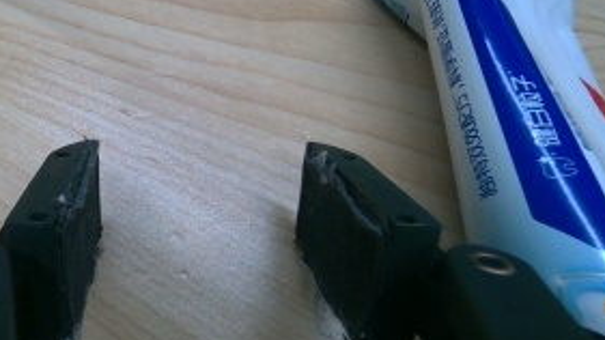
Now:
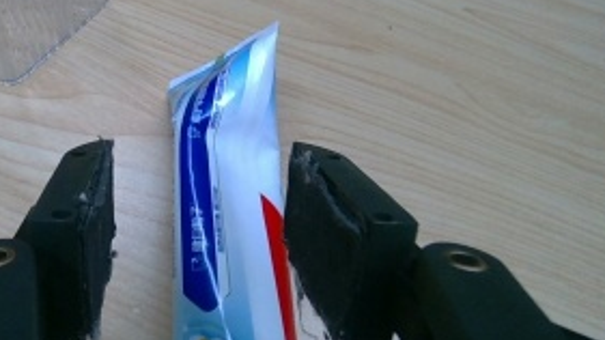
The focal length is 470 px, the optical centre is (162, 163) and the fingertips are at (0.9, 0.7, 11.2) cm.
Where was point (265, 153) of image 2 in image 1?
[562, 27]
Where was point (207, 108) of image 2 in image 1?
out of view
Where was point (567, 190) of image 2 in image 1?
out of view
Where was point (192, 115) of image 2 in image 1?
out of view
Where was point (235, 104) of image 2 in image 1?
out of view
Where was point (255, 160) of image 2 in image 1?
[554, 33]
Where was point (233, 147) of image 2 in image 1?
[524, 8]
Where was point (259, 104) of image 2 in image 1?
out of view
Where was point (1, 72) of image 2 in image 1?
out of view
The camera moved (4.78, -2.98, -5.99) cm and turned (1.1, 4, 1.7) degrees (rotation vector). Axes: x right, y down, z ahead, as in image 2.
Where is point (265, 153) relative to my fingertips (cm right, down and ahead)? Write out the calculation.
Match in image 1: (562, 27)
Lens distortion: small
Corrected for the turn = (562, 27) rotated by (-1.1, -4, -1.7) degrees = (503, 33)
Parallax in x = 503 − 265 = 238 px
Pixels from centre = 503 − 162 = 341 px
Depth = (focal length × move right − pixels from centre × move ahead) ÷ parallax = (470 × 4.78 − 341 × (-5.99)) ÷ 238 = (2246.6 − (-2042.59)) ÷ 238 = 4289.19 ÷ 238 = 18.0 cm
Right of the camera = (x − centre x) × depth ÷ focal length = (265 − 162) × 18.0 ÷ 470 = 3.9 cm
Down from the camera = (y − centre y) × depth ÷ focal length = (153 − 163) × 18.0 ÷ 470 = -0.4 cm
From the fingertips = (right, down, depth) − fingertips = (3.9, -0.4, 18.0) − (0.9, 0.7, 11.2) = (3.0, -1.1, 6.8) cm
Would the fingertips close on that exact spot? no
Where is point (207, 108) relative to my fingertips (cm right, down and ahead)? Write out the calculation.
Match in image 1: out of view, so can't triangulate
Estimated depth ≈ 16.9 cm
Right of the camera = (x − centre x) × depth ÷ focal length = (207 − 162) × 16.9 ÷ 470 = 1.6 cm
Down from the camera = (y − centre y) × depth ÷ focal length = (108 − 163) × 16.9 ÷ 470 = -2.0 cm
From the fingertips = (right, down, depth) − fingertips = (1.6, -2.0, 16.9) − (0.9, 0.7, 11.2) = (0.7, -2.7, 5.7) cm
Would the fingertips close on that exact spot? no
